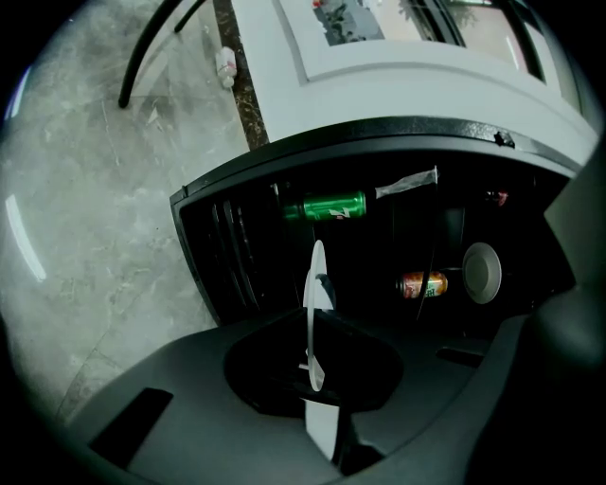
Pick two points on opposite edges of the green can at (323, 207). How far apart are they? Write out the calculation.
True size ≈ 4.2 cm
Endpoints: (323, 196), (325, 219)
Size in pixels = √((325 - 323)² + (219 - 196)²) = 23 px
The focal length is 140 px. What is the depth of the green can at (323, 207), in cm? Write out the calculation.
Depth = focal length × true size / size in pixels = 140 × 4.2 / 23 = 25.6 cm
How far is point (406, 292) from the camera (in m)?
0.269
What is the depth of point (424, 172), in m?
0.125
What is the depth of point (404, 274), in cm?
29.2
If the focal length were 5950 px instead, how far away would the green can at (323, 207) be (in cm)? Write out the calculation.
Depth = focal length × true size / size in pixels = 5950 × 4.2 / 23 = 1086.5 cm
